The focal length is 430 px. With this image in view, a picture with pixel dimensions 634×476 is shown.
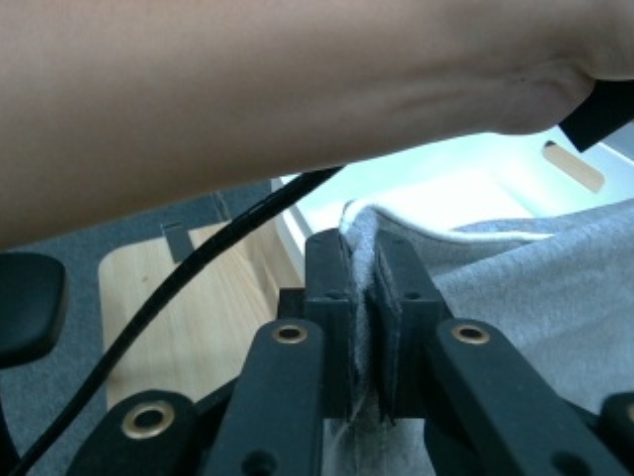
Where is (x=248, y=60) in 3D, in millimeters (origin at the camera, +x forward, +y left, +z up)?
(120, 19, 50)

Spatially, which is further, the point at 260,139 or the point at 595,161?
the point at 595,161

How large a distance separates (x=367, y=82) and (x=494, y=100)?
50 mm

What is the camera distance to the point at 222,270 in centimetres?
37.9

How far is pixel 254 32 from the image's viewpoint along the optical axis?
0.119 m

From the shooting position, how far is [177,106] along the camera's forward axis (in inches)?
4.79

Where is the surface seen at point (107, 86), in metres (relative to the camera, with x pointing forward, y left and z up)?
(0.117, 0.057, 0.041)

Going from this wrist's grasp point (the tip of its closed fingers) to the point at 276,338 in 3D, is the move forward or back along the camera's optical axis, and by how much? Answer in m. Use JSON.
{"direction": "back", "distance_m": 0.042}

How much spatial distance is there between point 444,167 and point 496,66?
1.149 ft

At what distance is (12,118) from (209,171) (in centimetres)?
5.4

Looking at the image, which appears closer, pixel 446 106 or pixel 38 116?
pixel 38 116

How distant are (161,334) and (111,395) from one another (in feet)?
0.177

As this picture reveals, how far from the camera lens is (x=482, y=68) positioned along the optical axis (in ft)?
0.457

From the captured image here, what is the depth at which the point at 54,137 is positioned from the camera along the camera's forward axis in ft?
0.392

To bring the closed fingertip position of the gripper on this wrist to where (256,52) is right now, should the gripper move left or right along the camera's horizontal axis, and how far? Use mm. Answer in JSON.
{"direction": "left", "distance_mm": 25}

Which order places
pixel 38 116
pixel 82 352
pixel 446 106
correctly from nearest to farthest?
pixel 38 116 → pixel 446 106 → pixel 82 352

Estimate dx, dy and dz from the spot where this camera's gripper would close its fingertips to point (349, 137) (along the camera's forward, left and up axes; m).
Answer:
(0.026, -0.002, 0.039)

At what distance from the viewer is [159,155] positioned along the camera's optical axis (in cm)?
12.8

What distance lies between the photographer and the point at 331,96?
0.130 metres

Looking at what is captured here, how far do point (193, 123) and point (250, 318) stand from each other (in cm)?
23.8

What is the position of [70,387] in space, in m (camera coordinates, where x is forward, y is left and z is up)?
(0.965, 0.557, -0.338)

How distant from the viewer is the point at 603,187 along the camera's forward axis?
376 millimetres

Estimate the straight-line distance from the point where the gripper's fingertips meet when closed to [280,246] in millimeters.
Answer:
290

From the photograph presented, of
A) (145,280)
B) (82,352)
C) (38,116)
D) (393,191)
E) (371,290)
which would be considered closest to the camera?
(371,290)

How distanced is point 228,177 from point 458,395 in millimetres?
103

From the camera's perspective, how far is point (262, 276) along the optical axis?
375 millimetres
